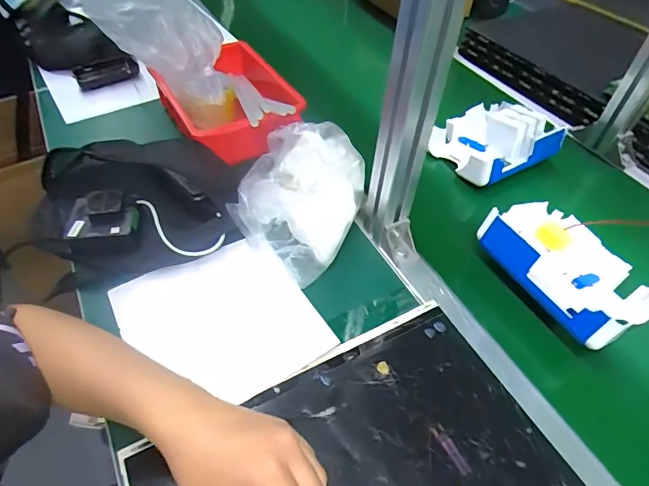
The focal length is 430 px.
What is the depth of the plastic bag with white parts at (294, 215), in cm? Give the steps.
Edges: (334, 123), (257, 246)
Real span ~ 18.5 cm
Span in the image = sqrt((334 - 257)**2 + (246 - 123)**2) = 145 px
Distance from the camera = focal length * real span / span in the image = 430 * 18.5 / 145 = 54.9 cm
